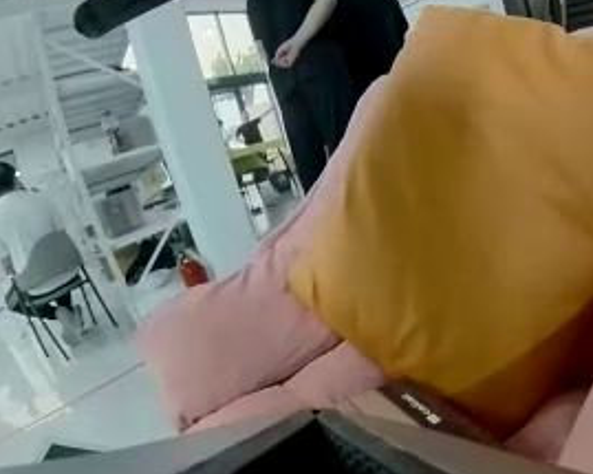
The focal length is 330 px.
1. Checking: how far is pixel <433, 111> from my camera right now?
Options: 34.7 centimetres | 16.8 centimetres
34.7 centimetres
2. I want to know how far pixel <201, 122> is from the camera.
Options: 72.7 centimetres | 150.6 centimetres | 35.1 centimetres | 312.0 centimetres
150.6 centimetres
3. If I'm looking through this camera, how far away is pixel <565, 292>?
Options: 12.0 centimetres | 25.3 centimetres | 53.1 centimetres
25.3 centimetres
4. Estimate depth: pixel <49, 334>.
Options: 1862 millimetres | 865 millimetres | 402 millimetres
1862 millimetres
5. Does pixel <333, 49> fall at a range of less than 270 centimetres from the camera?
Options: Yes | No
Yes
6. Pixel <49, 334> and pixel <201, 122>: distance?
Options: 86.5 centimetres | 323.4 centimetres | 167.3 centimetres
167.3 centimetres
